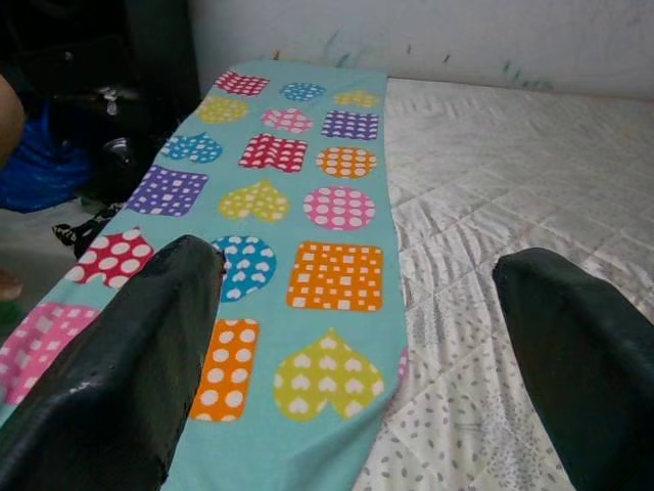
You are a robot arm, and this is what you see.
### Of the point at 586,143 and the point at 390,86, which lies nearer to the camera?
the point at 586,143

### In this photo, does the point at 281,178 lie less than 60 centimeters from the point the shot was taken from?
no

### What is the depth value of the point at 383,472?
41.5 centimeters

### Can you estimate how far the point at 281,178 is from the point at 383,472?
55.1 centimeters

### What's the depth of the point at 165,211 in this frame?
72.1 centimeters

